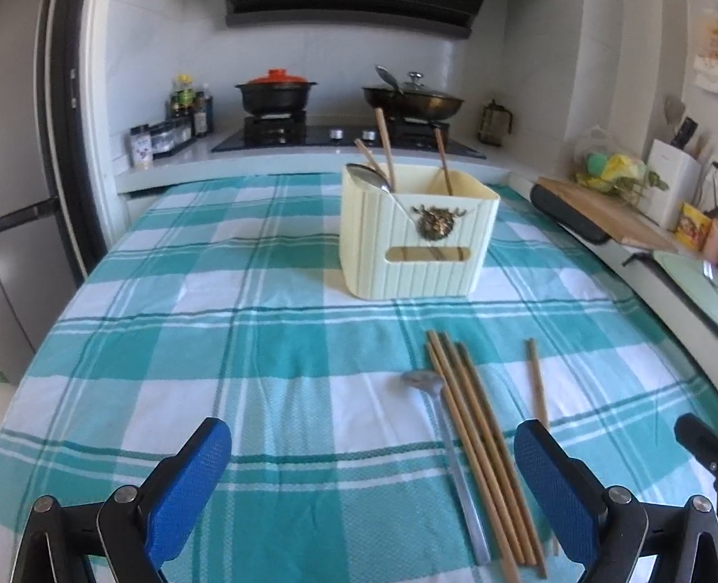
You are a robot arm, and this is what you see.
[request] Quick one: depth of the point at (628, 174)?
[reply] Roughly 68.3 cm from the viewpoint.
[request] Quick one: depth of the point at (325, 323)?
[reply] Roughly 34.3 cm from the viewpoint.
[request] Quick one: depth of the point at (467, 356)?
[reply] Roughly 31.0 cm from the viewpoint.
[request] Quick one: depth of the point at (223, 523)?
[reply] Roughly 17.0 cm from the viewpoint.
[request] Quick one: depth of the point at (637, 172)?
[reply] Roughly 67.2 cm from the viewpoint.
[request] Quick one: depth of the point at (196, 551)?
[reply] Roughly 14.9 cm from the viewpoint.
